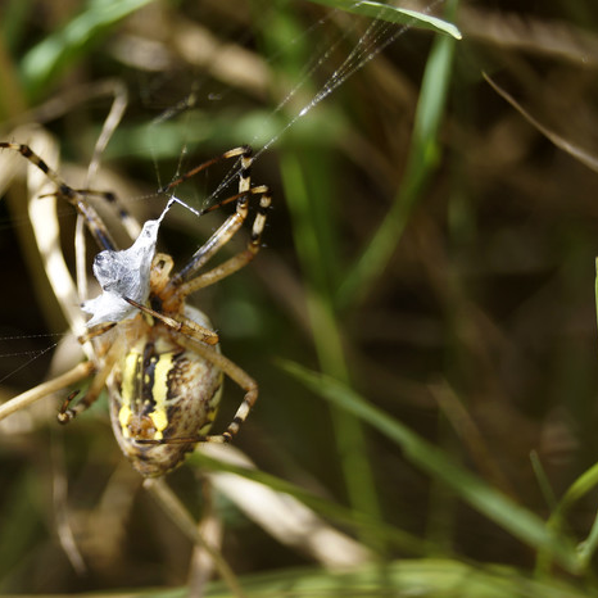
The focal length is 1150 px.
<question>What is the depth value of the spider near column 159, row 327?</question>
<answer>3.5 in</answer>
